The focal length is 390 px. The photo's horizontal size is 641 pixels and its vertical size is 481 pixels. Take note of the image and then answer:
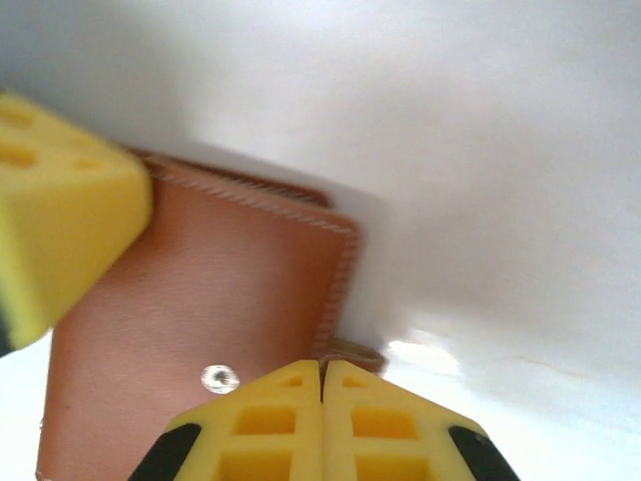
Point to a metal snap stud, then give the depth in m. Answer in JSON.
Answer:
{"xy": [218, 378], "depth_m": 0.111}

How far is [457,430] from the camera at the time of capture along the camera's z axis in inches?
2.44

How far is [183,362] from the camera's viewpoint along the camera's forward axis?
112mm

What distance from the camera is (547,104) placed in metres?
0.09

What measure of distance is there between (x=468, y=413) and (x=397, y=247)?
5.6 centimetres

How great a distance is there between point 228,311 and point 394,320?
0.05 m

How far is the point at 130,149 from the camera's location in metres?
0.11

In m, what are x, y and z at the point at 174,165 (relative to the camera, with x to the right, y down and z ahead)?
(-0.036, -0.019, 0.099)

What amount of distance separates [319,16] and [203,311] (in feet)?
0.27

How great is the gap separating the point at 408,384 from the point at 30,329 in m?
0.10

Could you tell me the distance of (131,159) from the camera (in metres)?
0.09

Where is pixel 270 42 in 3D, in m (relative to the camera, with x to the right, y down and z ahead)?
(-0.012, -0.049, 0.098)

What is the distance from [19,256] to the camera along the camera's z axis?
0.215 feet

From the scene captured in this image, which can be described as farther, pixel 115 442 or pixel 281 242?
pixel 115 442

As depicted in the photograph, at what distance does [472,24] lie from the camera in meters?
0.09

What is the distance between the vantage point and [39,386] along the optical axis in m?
0.13

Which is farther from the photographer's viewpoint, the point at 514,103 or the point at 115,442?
the point at 115,442
